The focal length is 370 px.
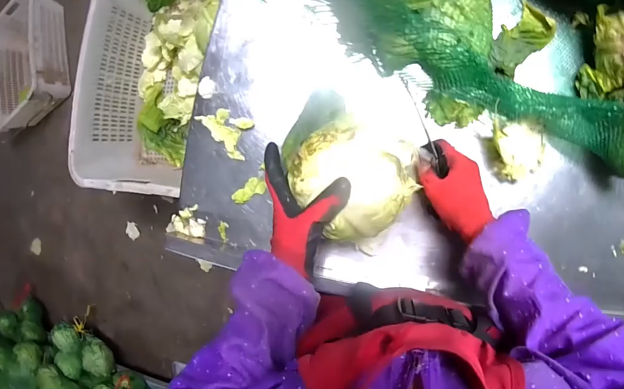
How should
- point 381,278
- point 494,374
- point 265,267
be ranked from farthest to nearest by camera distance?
point 381,278 → point 265,267 → point 494,374

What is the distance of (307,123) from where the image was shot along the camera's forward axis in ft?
1.48

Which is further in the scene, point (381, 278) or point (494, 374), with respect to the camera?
point (381, 278)

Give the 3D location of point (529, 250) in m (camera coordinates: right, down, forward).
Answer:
(0.236, 0.063, 0.348)

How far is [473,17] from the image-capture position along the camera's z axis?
17.08 inches

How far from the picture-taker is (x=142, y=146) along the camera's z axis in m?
1.00

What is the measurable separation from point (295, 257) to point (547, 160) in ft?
1.21

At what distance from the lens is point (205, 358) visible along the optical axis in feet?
1.16

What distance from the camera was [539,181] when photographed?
1.466 feet

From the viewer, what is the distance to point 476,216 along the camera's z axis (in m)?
0.40

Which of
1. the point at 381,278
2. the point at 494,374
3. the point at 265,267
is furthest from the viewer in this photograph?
the point at 381,278

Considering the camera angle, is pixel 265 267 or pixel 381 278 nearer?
pixel 265 267

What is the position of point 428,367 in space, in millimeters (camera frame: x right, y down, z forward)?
(83, 130, 244)

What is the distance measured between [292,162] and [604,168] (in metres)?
0.46

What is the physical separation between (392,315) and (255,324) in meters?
0.14

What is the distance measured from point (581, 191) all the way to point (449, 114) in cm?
23.9

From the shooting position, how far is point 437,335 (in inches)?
9.57

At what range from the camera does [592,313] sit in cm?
27.7

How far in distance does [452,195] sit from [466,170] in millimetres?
40

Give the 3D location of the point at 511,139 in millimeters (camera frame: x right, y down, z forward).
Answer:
(263, -74, 435)

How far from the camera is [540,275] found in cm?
31.9

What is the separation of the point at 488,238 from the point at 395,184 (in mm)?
116
